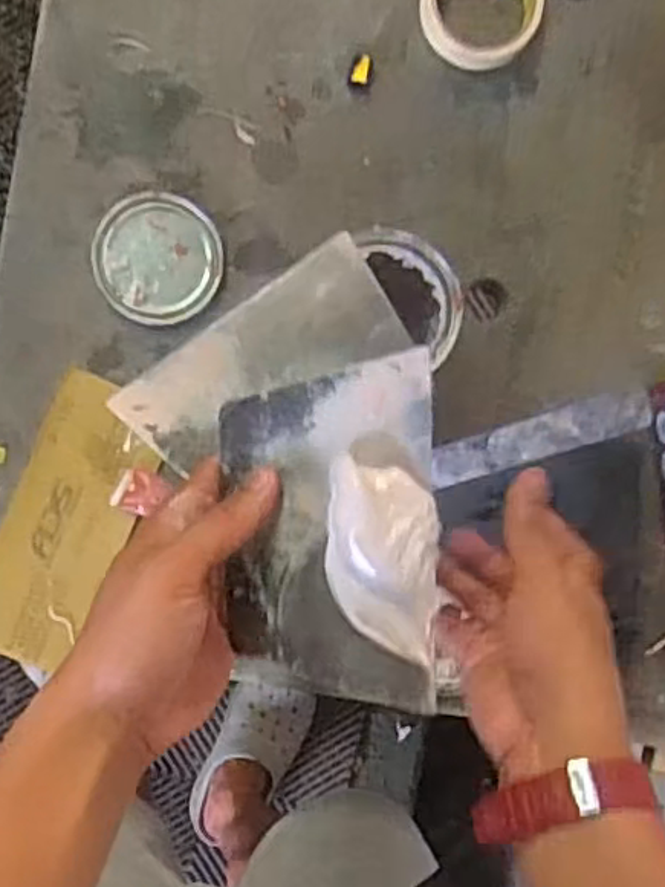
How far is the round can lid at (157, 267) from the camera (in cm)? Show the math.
Edge pixels: (156, 189), (156, 328)
Real size: about 10.9 cm
Size in pixels = 328 - 189 = 139 px
Focal length: about 910 px
Distance = focal length * real size / size in pixels = 910 * 10.9 / 139 = 71.4 cm
